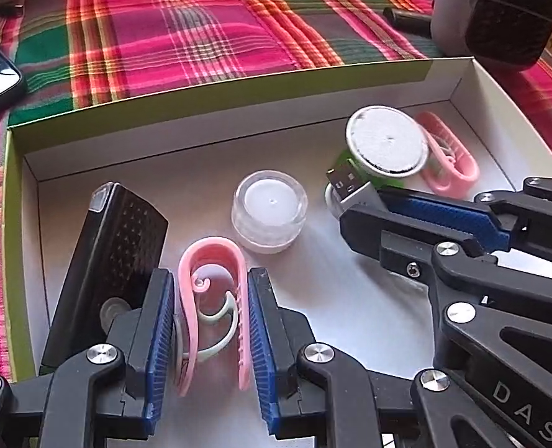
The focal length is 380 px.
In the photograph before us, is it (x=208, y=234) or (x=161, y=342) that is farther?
(x=208, y=234)

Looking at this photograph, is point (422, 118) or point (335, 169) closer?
point (335, 169)

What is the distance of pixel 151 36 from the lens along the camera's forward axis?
202 mm

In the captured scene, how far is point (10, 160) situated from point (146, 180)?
58 mm

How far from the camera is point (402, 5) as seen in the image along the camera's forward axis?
0.291 meters

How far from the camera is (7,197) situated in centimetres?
10.0

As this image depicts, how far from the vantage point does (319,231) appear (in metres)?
0.154

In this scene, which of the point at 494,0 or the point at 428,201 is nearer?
the point at 428,201

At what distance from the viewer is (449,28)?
0.227 meters

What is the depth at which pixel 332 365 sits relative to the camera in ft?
0.262

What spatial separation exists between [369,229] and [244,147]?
2.66 inches

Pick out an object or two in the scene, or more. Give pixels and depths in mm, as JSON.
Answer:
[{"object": "black perforated case", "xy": [108, 264], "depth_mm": 105}, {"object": "white box", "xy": [511, 128], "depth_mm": 181}]

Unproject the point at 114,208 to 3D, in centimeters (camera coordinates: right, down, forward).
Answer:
(-5.0, -0.4, 11.1)

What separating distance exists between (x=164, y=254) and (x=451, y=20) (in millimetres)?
242

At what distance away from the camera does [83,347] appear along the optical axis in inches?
3.63

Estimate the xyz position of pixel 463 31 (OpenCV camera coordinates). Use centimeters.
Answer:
(13.9, -12.8, 22.2)

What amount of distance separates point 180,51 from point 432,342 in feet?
0.644

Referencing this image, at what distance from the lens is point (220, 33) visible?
210mm
